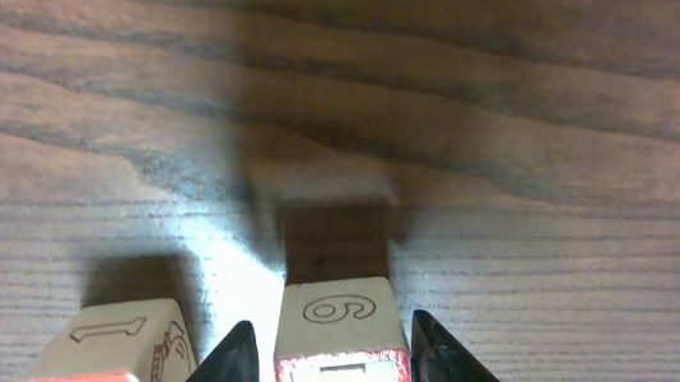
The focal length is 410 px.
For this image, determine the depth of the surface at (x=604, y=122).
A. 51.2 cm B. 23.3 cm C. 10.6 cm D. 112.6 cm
C
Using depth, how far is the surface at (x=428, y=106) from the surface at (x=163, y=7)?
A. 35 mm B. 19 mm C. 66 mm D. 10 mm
C
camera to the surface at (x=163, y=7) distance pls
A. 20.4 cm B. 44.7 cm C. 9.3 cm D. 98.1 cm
C
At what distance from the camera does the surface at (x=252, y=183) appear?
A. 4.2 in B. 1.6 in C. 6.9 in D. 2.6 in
A
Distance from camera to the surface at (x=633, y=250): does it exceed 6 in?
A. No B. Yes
A
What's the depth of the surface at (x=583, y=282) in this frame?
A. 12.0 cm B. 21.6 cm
A
